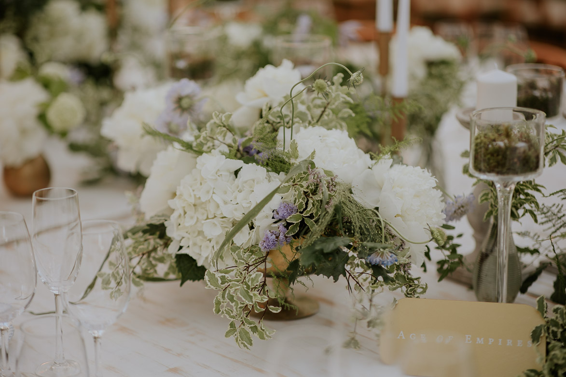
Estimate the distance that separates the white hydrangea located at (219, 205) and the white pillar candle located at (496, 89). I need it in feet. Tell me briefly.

1.4 feet or so.

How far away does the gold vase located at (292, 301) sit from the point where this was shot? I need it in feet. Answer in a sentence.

I'd estimate 4.3 feet.

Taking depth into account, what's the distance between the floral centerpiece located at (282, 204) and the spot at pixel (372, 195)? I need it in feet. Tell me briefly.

Around 0.4 feet.

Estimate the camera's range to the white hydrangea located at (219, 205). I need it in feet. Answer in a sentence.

That's 4.0 feet.

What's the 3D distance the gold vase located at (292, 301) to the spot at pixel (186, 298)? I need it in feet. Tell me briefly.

Estimated: 0.6 feet.

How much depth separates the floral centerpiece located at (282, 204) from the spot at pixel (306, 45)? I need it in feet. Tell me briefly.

Roughly 1.6 feet.

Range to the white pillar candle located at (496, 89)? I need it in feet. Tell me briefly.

Around 4.1 feet.

